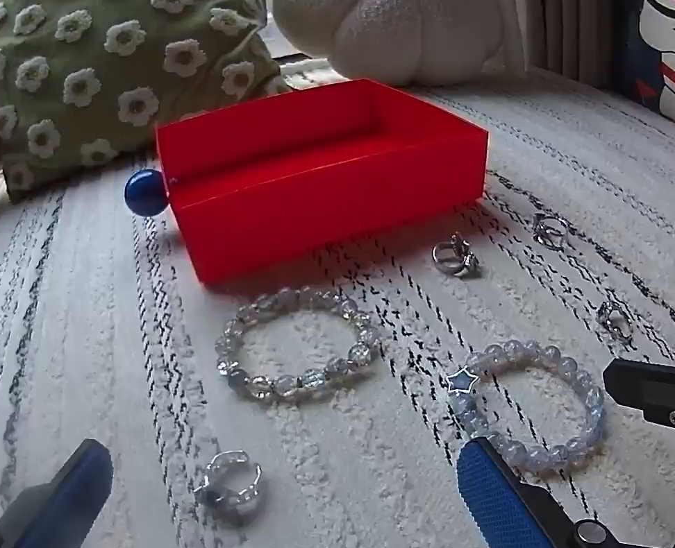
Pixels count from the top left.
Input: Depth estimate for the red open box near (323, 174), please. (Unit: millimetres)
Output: Somewhere near 228 mm.
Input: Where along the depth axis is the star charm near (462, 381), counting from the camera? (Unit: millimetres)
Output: Maybe 172 mm.
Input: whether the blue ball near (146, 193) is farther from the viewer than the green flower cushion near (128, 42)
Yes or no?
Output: No.
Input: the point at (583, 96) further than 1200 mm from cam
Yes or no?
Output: No.
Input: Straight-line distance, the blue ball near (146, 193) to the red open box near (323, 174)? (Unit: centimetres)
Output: Estimated: 12.7 cm.
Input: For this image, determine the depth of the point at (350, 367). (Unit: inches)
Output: Depth: 7.1 in.
